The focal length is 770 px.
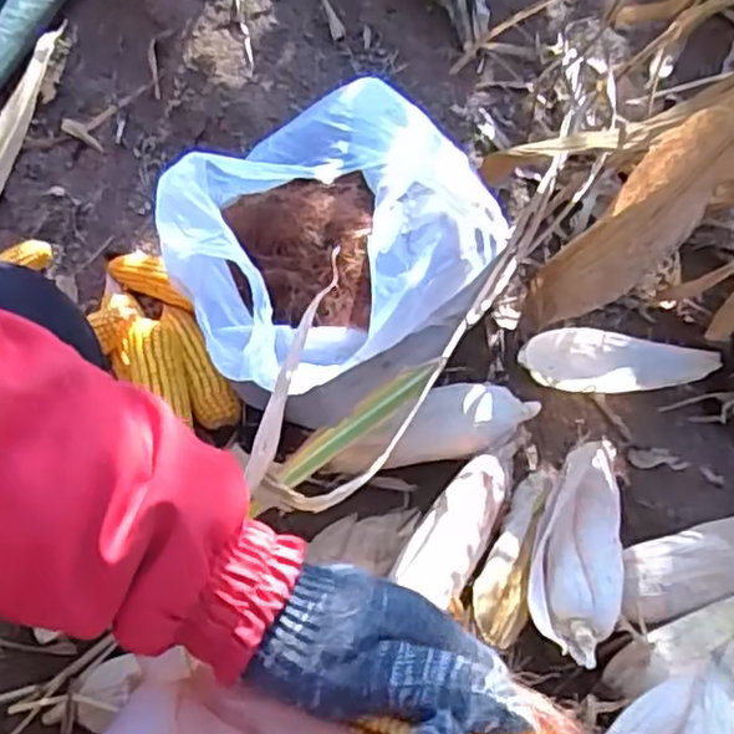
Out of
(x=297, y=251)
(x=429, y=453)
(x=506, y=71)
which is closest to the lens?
(x=297, y=251)

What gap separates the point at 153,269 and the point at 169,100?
0.346m

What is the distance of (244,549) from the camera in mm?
330

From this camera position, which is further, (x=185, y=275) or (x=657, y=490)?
(x=657, y=490)

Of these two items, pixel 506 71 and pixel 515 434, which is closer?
pixel 515 434

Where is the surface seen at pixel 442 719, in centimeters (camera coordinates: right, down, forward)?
(2.6, 12.9, 29.9)

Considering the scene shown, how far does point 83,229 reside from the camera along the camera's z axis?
3.218 feet

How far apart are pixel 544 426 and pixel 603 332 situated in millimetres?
129

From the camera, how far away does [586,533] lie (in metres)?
0.661

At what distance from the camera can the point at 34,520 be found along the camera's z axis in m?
0.295

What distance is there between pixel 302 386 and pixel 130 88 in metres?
0.735

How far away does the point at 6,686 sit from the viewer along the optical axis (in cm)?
70.9

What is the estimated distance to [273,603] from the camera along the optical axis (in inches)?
12.59

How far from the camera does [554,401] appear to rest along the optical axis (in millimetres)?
836

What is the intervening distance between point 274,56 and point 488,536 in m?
0.771

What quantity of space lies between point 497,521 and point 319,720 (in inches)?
15.67

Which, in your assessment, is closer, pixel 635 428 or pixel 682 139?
pixel 682 139

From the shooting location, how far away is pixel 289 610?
32.2 centimetres

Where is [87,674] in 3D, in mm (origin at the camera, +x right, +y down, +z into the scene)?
(-247, 266, 680)

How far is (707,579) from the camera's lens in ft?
2.310

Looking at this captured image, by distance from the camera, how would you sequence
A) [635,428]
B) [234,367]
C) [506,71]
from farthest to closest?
[506,71] → [635,428] → [234,367]

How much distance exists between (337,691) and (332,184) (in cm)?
50.2

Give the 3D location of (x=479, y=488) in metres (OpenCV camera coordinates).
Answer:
(0.098, 0.106, 0.712)
